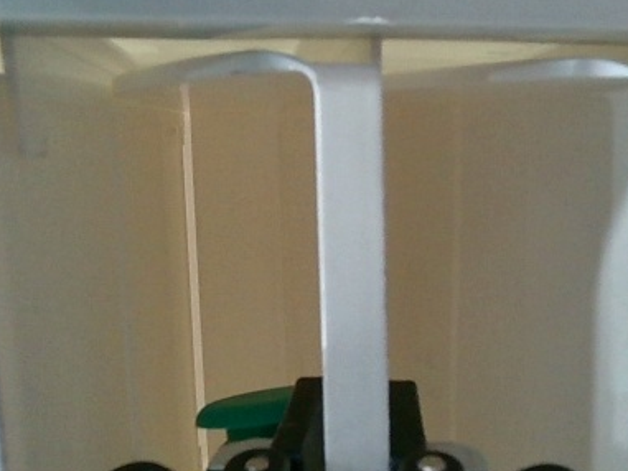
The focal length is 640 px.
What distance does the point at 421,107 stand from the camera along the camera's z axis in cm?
27.8

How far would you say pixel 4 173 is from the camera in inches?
4.71

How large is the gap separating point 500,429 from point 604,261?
0.377 feet

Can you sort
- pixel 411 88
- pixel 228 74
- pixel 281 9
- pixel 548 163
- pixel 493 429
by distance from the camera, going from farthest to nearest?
pixel 493 429 → pixel 411 88 → pixel 548 163 → pixel 228 74 → pixel 281 9

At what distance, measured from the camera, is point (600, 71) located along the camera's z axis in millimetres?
118

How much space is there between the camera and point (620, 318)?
0.439 feet

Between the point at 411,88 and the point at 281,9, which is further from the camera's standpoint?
the point at 411,88

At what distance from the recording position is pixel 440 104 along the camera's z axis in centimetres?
27.1

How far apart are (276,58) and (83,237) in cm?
8.7

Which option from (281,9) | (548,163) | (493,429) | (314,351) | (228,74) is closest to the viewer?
(281,9)

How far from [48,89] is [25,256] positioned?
0.118 ft

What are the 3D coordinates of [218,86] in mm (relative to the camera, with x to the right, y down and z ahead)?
(-25, -40, 173)

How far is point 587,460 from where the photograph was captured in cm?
19.9

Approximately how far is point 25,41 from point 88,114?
0.179 ft

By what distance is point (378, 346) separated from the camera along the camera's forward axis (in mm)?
118

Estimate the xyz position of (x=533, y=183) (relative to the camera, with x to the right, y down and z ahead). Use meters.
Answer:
(0.077, -0.018, 0.217)

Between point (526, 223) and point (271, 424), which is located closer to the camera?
point (271, 424)

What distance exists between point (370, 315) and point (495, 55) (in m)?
0.061

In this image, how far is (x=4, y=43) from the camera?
0.111 meters

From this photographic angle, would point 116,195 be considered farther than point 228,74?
Yes

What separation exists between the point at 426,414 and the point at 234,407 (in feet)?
0.547

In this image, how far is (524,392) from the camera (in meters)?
0.243

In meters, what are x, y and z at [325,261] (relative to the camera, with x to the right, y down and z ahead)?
(0.002, 0.004, 0.111)
